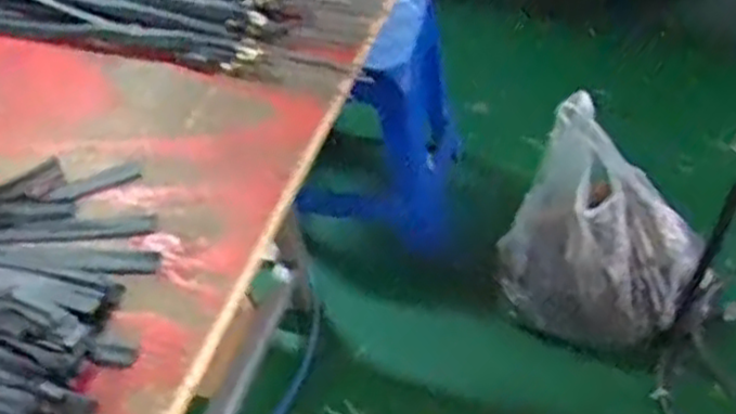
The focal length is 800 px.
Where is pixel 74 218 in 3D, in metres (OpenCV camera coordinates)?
(-0.298, 0.012, 0.811)

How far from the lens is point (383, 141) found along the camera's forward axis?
5.781 feet

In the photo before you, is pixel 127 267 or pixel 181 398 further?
pixel 127 267

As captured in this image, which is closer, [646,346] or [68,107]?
[68,107]

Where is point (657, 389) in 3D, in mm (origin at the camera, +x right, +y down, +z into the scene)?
(550, 347, 1532)

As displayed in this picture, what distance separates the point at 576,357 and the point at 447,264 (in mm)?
339

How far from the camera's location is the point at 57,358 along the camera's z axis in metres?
0.67

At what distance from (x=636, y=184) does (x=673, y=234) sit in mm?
114

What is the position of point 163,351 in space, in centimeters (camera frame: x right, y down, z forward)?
(-17.9, 12.6, 69.6)

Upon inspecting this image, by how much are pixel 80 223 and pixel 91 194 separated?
37mm

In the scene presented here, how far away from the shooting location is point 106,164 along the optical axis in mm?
895

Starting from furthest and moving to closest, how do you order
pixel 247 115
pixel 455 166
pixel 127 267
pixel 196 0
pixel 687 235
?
pixel 455 166 > pixel 687 235 > pixel 196 0 > pixel 247 115 > pixel 127 267

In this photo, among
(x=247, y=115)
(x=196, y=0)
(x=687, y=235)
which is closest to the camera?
(x=247, y=115)

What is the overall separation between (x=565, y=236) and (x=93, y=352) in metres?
1.04

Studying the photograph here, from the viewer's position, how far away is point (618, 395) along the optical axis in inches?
61.54

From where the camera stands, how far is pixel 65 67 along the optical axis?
3.210 ft

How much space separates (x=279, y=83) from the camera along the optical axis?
947 mm

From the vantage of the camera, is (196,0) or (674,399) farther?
(674,399)

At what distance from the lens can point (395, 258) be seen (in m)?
1.87

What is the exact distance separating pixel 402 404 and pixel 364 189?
52.0 centimetres

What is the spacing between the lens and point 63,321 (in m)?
0.69

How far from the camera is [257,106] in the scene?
3.007 feet

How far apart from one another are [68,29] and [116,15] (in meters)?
0.07
